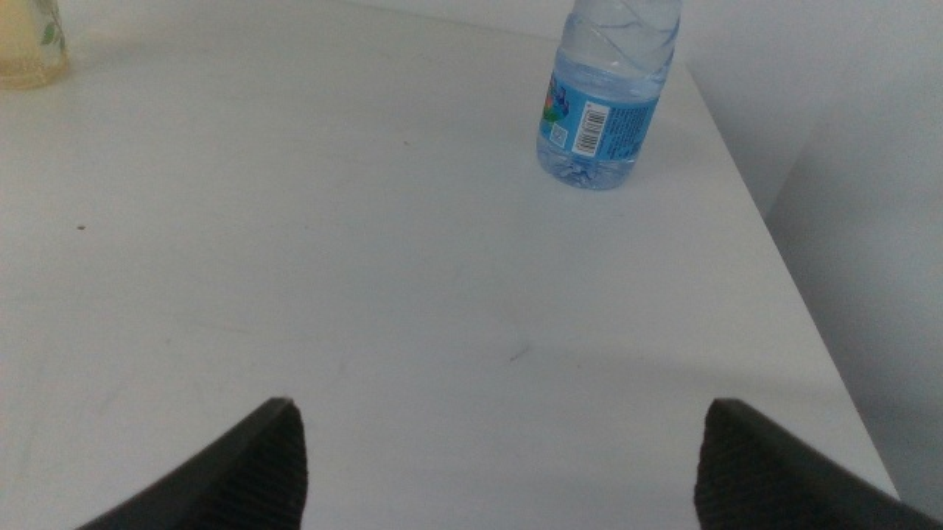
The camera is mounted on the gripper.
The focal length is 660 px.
Query: Tell the distance of the fingers tips to the yellow bottle. I need it in centimetres.
Result: ~41.8 cm
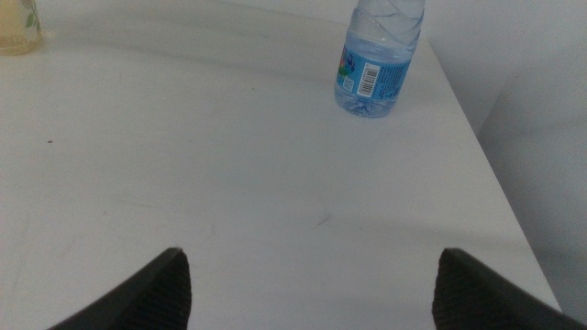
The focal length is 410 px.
Query: Tell the distance of the fingers tips to the yellow bottle. I need it in centimetres.
Result: ~41.4 cm
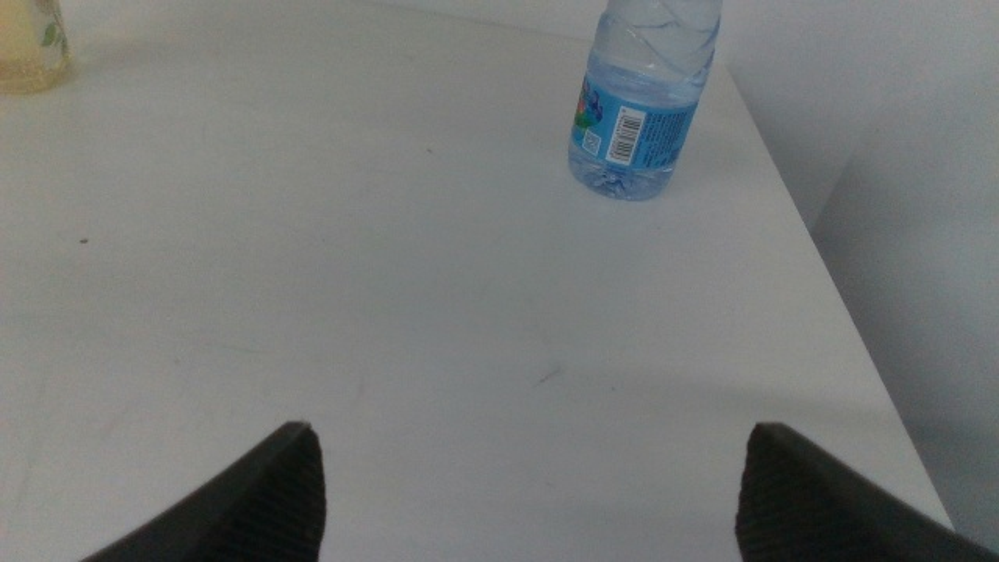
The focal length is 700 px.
Query: Tell the distance of the fingers tips to the yellow bottle. I need it in centimetres.
Result: ~41.4 cm
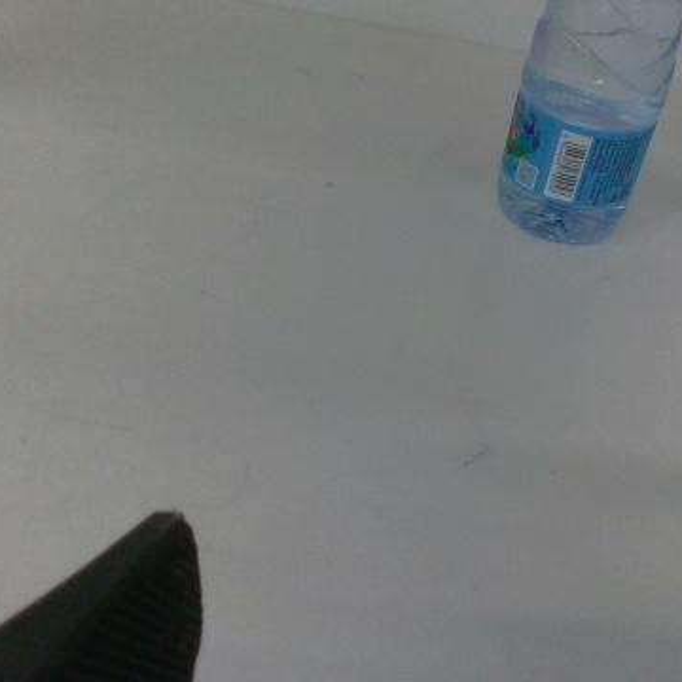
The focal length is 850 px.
Query: Tell the distance of the fingers tips to the bottle at [605, 46]. I need it in centimetres.
Result: ~31.3 cm
